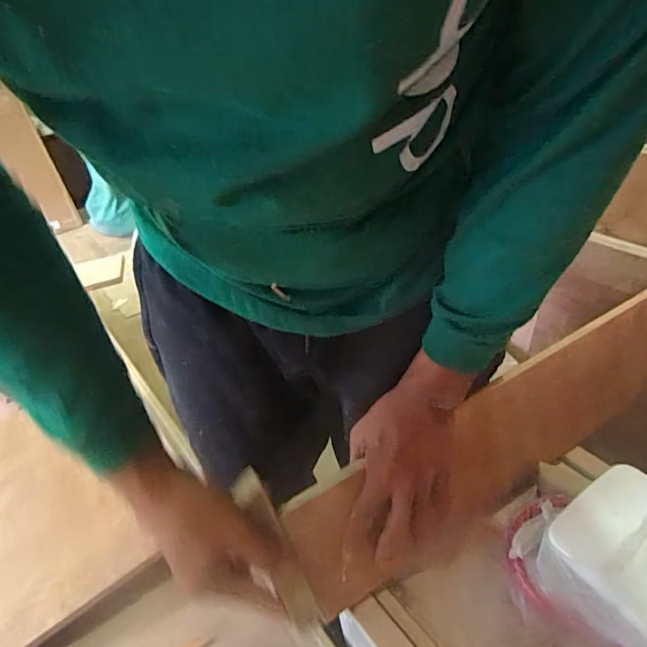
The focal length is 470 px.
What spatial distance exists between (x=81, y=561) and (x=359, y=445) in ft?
1.538

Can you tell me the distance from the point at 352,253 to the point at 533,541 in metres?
0.323

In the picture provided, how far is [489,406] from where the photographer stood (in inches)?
20.28

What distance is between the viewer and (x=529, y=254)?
31.4cm

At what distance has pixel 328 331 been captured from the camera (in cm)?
43.6

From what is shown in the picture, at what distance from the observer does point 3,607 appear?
2.060 ft

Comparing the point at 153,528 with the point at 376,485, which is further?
the point at 376,485

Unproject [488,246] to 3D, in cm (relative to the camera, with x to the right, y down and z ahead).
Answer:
(11.7, -5.3, 33.0)

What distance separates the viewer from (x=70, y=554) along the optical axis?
0.664 m

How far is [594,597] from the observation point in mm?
363

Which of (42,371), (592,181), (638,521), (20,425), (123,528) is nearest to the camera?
(592,181)

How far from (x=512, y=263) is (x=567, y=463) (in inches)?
14.76

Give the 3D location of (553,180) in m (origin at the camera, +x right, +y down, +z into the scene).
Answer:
(0.139, -0.085, 0.283)

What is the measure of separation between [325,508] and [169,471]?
0.491ft

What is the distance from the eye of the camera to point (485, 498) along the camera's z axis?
0.517 metres

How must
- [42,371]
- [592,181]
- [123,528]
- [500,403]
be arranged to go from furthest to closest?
[123,528] → [500,403] → [42,371] → [592,181]

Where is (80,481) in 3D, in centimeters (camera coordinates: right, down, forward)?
(-37.6, 24.9, 73.7)

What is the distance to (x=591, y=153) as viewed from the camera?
26.5 centimetres

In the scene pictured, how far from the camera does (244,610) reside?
0.623 m

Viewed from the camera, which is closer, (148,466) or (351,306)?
(148,466)

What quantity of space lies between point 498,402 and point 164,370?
0.379 metres

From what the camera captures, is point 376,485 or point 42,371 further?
point 376,485

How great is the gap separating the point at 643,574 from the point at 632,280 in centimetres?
58.4
